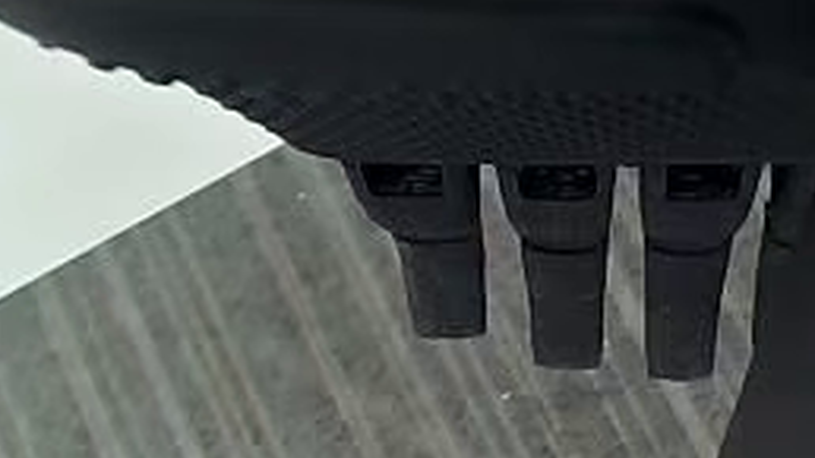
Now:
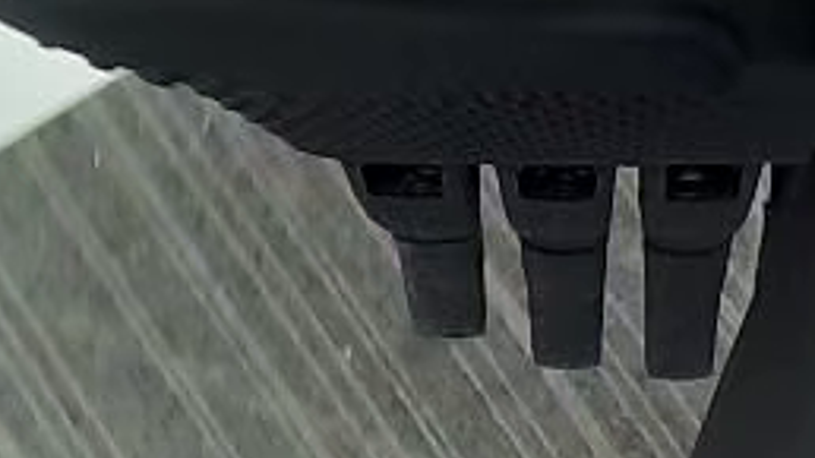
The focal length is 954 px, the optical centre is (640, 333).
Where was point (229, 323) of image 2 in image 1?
[397, 361]
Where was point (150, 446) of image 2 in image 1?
out of view
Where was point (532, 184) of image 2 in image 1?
on the gripper
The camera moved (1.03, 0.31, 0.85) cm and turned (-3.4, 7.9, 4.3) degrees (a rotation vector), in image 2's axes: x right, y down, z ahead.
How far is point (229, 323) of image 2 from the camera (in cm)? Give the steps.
In image 1: (397, 361)
Lens distortion: small
With the camera's turn undone = (397, 361) rotated by (3.4, -7.9, -4.3) degrees = (252, 328)
Parallax in x = 252 − 229 = 23 px
Pixels from centre = 252 − 640 = -388 px
Depth = (focal length × move right − pixels from centre × move ahead) ÷ parallax = (954 × 1.03 − (-388) × 0.85) ÷ 23 = (982.62 − (-329.8)) ÷ 23 = 1312.42 ÷ 23 = 57.1 cm
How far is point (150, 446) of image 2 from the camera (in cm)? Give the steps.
In image 1: out of view, so can't triangulate
Estimated depth ≈ 56.9 cm
